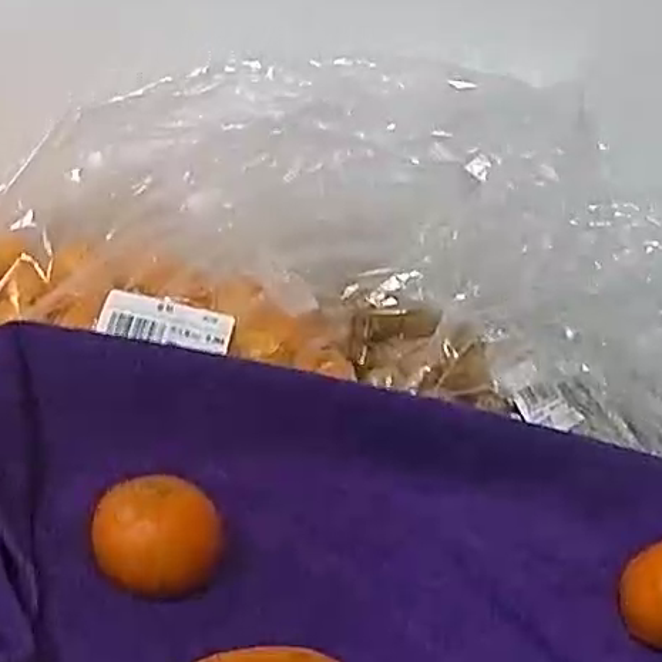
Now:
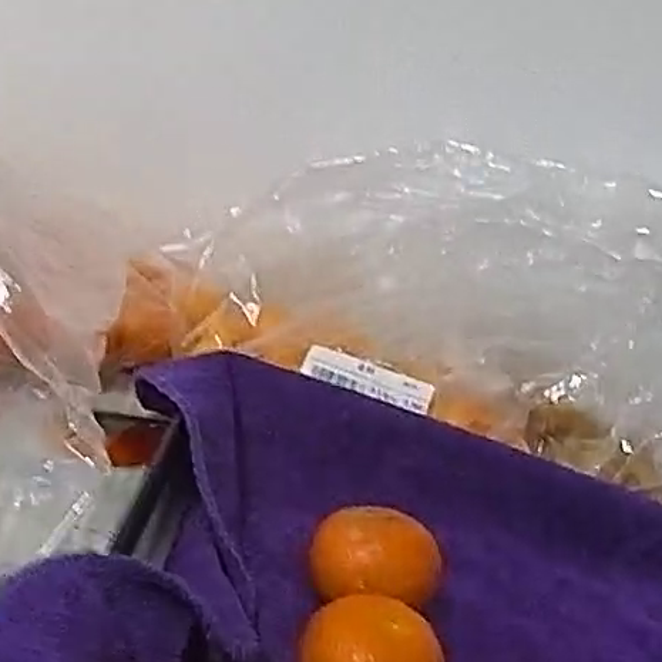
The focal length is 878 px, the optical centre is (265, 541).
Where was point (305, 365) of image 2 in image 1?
[101, 317]
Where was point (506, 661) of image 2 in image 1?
[305, 611]
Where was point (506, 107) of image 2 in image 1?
[304, 3]
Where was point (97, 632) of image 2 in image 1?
out of view
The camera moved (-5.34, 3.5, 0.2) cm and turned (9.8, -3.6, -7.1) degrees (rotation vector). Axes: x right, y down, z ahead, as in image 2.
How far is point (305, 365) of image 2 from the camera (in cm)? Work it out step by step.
In image 1: (101, 317)
Lens distortion: too large to triangulate
Estimated depth ≈ 36.9 cm
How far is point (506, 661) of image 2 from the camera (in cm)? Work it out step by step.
In image 1: (305, 611)
Lens distortion: too large to triangulate
Estimated depth ≈ 27.8 cm
